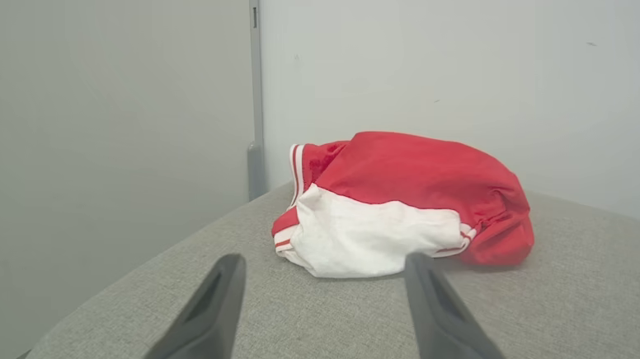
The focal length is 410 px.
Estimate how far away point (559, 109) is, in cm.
61.0
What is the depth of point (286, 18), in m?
0.788
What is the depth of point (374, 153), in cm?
35.0
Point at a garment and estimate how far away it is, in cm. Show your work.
Location: (407, 184)
Endpoints: (284, 212), (523, 191)
Size in the image = √((523 − 284)² + (212 − 191)²) = 240 px
Real size ≈ 19.0 cm
Distance from the camera = focal length × real size / size in the image = 410 × 19.0 / 240 = 32.5 cm
